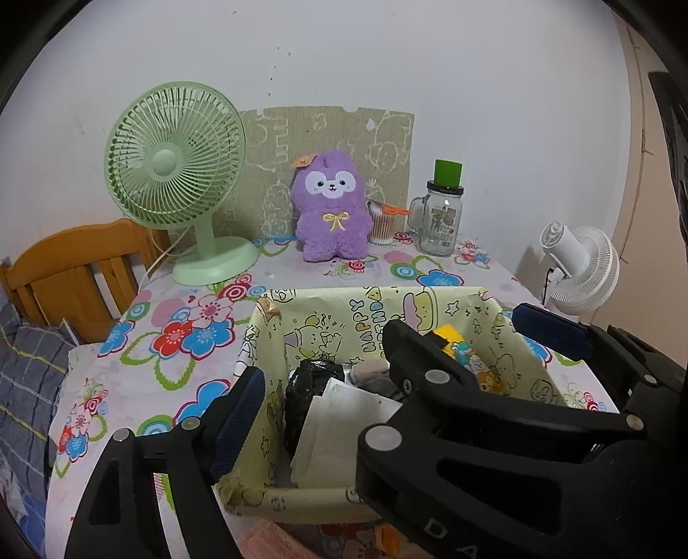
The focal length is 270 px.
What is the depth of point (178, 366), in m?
0.25
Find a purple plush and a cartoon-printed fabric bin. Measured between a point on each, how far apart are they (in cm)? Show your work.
Purple plush: at (328, 191), depth: about 43.0 cm
Cartoon-printed fabric bin: at (295, 325), depth: about 21.4 cm
Offset across the image: about 21.0 cm
Depth offset = 43.0 - 21.4 = 21.6 cm
Straight-line distance = sqrt(offset across the image^2 + depth offset^2) = sqrt(21.0^2 + 21.6^2) = 30.1 cm
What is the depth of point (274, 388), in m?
0.18
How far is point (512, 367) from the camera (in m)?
0.16
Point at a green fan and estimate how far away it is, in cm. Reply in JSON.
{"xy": [175, 150], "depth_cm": 23.6}
